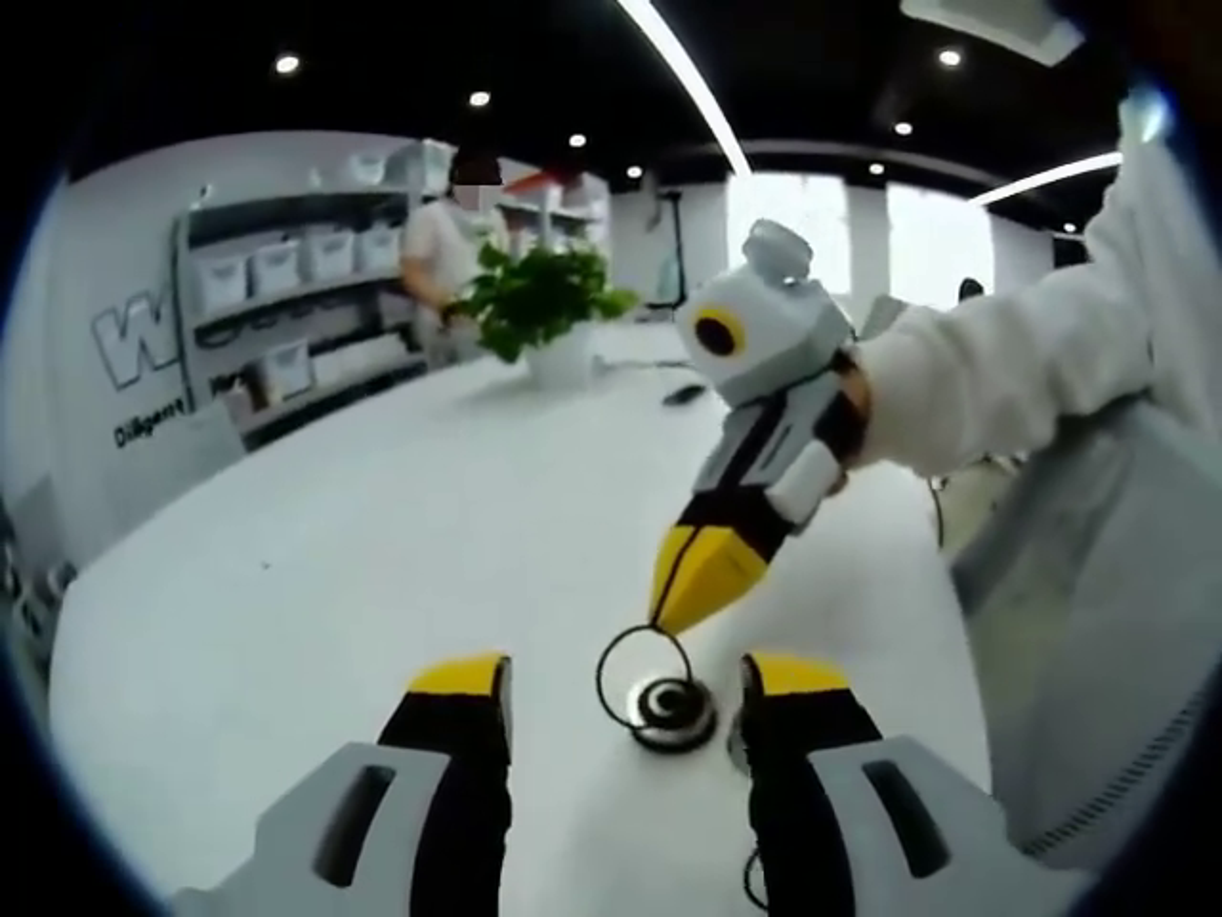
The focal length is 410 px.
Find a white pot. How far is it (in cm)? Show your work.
Position in the image: (562, 363)
Opposite edges: (526, 356), (592, 356)
Apparent size = 592 − 526 = 66 px
Actual size ≈ 13.5 cm
Distance from the camera = focal length × actual size / apparent size = 410 × 13.5 / 66 = 83.9 cm
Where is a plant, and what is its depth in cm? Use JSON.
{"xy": [527, 300], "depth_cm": 68.8}
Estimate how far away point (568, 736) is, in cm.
16.9
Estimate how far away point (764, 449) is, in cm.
17.3
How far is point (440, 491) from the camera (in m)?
0.417
